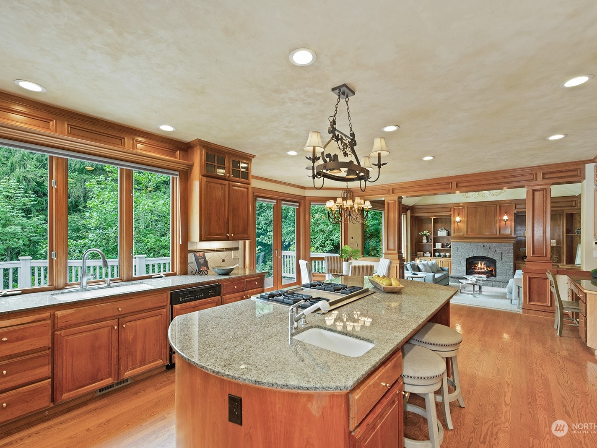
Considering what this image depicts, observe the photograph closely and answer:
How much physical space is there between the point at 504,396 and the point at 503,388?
0.54 ft

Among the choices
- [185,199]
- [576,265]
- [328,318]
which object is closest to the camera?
[328,318]

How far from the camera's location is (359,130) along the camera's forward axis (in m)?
3.32

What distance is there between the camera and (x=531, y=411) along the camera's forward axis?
8.04 feet

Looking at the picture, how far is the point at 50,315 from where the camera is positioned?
7.78ft

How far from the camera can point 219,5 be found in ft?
5.05

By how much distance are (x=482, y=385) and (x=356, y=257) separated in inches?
162

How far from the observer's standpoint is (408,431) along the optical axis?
2.21m

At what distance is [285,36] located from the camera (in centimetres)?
178

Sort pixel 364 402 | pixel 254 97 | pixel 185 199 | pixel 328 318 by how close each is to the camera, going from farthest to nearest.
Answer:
pixel 185 199, pixel 254 97, pixel 328 318, pixel 364 402

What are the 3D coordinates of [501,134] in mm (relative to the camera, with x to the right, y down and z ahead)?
(2380, -1045, 3521)

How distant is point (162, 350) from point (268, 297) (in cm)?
146

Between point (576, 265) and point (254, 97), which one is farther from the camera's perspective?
point (576, 265)

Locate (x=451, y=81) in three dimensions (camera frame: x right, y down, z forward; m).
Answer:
(1.17, -1.09, 2.29)

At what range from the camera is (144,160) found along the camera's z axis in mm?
3433

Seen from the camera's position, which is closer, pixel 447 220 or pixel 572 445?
pixel 572 445

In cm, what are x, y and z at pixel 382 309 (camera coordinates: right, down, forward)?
(62, 64, 225)

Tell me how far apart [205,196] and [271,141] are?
3.59 ft

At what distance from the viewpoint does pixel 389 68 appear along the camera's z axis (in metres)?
2.10

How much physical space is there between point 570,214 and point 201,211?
9.75 m

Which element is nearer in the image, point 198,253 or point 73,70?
point 73,70

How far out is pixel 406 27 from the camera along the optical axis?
1694 millimetres

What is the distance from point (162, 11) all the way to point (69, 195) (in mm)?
2310
